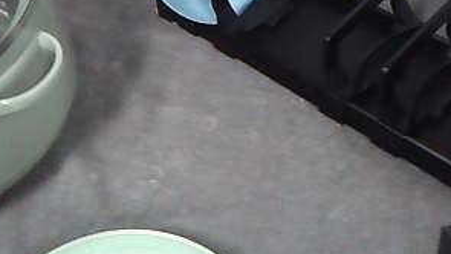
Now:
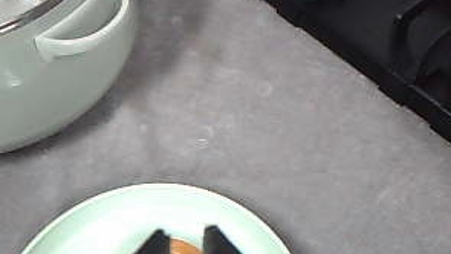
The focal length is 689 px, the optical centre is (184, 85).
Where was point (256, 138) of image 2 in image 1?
[205, 173]
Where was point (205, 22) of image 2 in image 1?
[144, 64]
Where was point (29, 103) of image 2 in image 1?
out of view
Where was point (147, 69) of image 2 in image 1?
[91, 117]
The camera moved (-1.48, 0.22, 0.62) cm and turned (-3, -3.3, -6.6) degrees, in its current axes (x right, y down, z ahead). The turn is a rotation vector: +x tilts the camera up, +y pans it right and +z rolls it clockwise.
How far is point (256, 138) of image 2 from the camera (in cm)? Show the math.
Match in image 1: (205, 173)
Lens distortion: small
Without the rotation = (205, 173) rotated by (3, 3.3, 6.6) degrees = (236, 141)
Shift in x = 236 - 256 = -20 px
Pixels from centre = 236 - 184 = 52 px
Depth = (focal length * move right - pixels from centre * move ahead) / shift = (689 * (-1.48) - 52 * 0.62) / (-20) = (-1019.72 - 32.24) / (-20) = -1051.96 / (-20) = 52.6 cm
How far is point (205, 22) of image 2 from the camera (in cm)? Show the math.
Match in image 1: (144, 64)
Lens distortion: small
Without the rotation = (144, 64) rotated by (3, 3.3, 6.6) degrees = (188, 26)
Shift in x = 188 - 205 = -17 px
Pixels from centre = 188 - 184 = 4 px
Depth = (focal length * move right - pixels from centre * move ahead) / shift = (689 * (-1.48) - 4 * 0.62) / (-17) = (-1019.72 - 2.48) / (-17) = -1022.2 / (-17) = 60.1 cm
